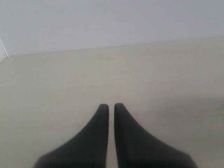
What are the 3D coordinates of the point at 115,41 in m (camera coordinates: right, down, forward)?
(0.016, -0.137, 0.676)

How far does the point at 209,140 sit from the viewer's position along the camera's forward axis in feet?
0.978

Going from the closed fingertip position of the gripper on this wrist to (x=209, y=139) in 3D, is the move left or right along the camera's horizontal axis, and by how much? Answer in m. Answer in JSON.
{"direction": "right", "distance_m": 0.166}

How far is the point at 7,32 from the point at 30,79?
25.8cm

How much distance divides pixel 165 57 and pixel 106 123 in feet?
1.713

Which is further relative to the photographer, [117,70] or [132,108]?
[117,70]

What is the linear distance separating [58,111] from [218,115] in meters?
0.340

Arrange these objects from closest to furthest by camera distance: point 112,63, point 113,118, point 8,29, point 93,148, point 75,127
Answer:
point 93,148, point 113,118, point 75,127, point 112,63, point 8,29

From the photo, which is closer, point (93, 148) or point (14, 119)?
point (93, 148)

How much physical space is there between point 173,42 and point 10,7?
0.605 metres

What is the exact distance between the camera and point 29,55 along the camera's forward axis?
702mm

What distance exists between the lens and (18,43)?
0.685 m

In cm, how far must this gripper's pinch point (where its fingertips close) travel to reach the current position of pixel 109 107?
1.8

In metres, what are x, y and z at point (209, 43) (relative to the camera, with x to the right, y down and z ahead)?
(0.352, -0.116, 0.624)

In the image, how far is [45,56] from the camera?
67.9cm

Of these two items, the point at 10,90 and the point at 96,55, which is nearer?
the point at 10,90

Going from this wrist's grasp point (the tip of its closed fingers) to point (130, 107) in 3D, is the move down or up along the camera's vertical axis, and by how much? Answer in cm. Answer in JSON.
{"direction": "down", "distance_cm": 3.8}

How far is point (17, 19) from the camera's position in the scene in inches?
24.81

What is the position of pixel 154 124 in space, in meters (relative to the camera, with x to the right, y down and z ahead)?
(0.084, 0.094, 0.339)

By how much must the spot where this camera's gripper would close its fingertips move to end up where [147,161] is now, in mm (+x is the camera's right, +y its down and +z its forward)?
(9, -6, -68)

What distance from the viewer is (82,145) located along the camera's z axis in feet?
0.215

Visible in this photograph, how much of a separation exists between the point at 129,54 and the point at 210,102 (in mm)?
320

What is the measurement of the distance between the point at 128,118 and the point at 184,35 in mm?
653

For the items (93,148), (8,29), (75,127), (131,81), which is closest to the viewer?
(93,148)

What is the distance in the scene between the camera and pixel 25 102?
44.3 centimetres

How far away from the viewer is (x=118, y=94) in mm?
429

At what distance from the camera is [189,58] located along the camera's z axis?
0.546 meters
